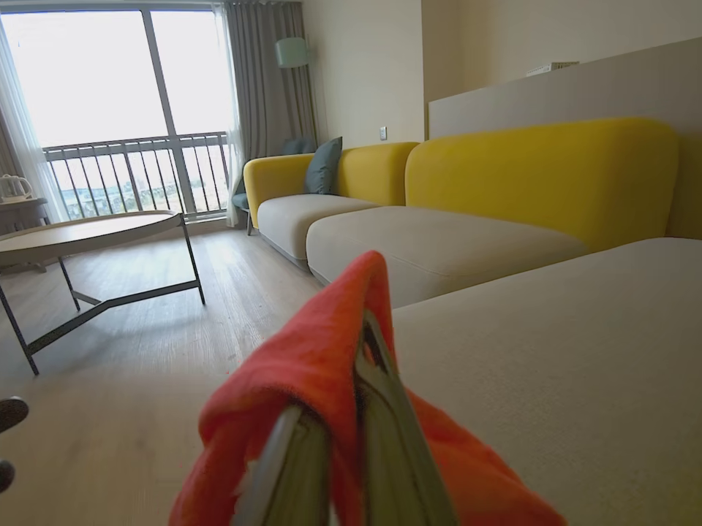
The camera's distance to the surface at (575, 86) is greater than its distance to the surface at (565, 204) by 0.7ft.
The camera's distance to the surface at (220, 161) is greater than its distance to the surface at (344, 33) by 2.6ft.
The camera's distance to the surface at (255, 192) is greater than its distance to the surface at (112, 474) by 6.8ft.
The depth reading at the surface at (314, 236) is 5.6ft.
